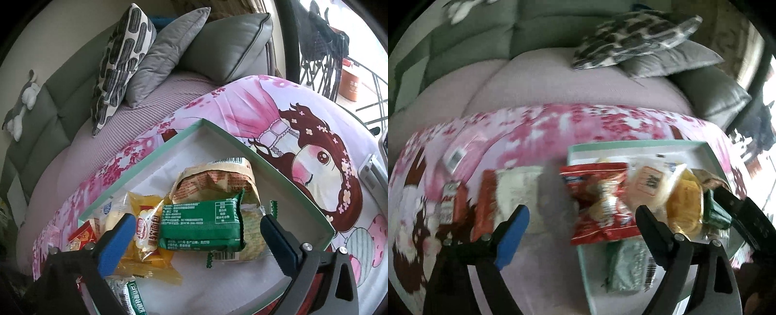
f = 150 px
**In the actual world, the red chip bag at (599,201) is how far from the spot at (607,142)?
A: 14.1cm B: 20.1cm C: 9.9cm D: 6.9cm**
C

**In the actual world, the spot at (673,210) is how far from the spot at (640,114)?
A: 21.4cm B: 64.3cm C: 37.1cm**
A

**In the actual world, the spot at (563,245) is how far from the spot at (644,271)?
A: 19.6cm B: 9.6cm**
B

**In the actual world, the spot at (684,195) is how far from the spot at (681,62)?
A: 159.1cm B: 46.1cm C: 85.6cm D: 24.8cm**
B

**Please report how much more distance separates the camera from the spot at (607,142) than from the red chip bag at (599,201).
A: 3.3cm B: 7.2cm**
B

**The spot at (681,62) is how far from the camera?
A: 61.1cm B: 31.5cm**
B

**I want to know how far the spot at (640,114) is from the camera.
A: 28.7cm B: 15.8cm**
A

